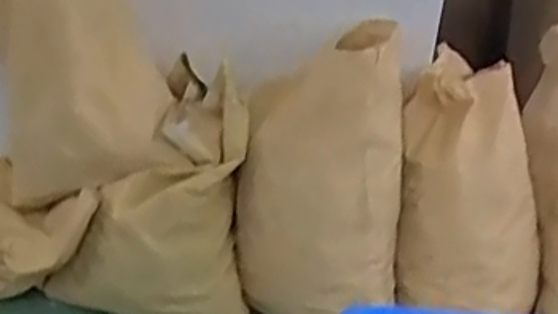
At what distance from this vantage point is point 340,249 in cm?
170.6

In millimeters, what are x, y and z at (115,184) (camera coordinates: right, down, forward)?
(-318, 53, 1750)

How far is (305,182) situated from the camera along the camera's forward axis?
1.644m

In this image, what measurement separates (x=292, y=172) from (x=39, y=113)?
2.119 feet

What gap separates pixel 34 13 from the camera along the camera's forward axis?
6.106 ft

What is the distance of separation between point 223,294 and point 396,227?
1.253 feet

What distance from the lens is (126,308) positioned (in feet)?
6.109

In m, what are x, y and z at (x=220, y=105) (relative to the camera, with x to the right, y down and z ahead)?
(-0.118, -0.104, 1.818)

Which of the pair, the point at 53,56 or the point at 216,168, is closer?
the point at 216,168

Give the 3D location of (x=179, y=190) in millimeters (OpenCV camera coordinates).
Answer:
(-191, 64, 1719)

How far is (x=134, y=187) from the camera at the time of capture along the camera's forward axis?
173.2 centimetres

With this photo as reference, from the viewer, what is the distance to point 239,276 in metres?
1.896

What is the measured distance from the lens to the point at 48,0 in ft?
6.001

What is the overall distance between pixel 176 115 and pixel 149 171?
0.501ft

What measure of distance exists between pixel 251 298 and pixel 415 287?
1.141 feet

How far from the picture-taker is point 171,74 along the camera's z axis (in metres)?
1.912

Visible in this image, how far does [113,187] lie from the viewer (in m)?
1.747

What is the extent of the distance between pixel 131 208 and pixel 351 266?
443 millimetres

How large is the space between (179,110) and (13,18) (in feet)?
1.385
